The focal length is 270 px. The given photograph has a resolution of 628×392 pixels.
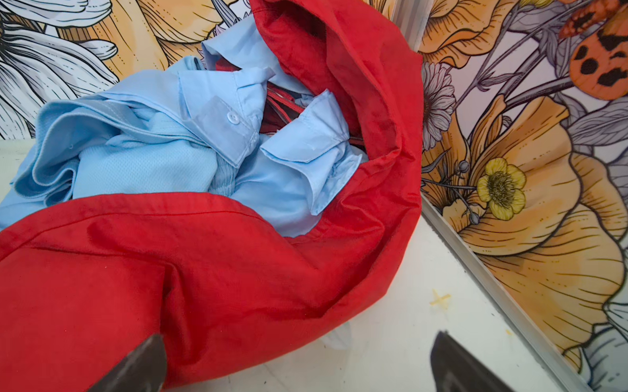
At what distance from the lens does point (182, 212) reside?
0.604 feet

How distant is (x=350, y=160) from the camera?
24.9 cm

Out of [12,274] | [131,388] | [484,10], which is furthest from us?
[484,10]

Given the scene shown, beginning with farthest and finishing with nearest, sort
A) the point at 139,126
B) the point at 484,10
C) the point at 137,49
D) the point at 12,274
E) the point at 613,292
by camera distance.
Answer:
the point at 137,49 → the point at 484,10 → the point at 613,292 → the point at 139,126 → the point at 12,274

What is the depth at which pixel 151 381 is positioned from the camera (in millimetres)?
79

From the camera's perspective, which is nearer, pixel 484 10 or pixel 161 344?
pixel 161 344

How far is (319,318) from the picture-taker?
188mm

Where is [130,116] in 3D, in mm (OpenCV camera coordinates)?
(-155, -63, 216)

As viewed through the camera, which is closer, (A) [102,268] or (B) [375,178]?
(A) [102,268]

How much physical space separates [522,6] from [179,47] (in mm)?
404

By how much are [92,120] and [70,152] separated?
34 millimetres

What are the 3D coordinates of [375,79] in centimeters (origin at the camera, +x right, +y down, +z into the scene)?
(5.4, -9.6, 24.0)

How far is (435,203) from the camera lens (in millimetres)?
416

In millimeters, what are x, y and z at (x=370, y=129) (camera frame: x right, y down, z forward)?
(55, -61, 267)

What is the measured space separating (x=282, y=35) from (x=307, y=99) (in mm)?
68

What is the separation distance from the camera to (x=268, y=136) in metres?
0.281

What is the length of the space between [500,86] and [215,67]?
339 millimetres

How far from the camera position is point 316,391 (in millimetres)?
180

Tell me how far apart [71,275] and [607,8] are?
0.427 meters

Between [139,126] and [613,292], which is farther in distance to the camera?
[613,292]

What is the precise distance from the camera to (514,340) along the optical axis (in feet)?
0.747

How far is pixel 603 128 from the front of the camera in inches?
9.17

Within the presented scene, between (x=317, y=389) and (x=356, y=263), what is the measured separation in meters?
0.090
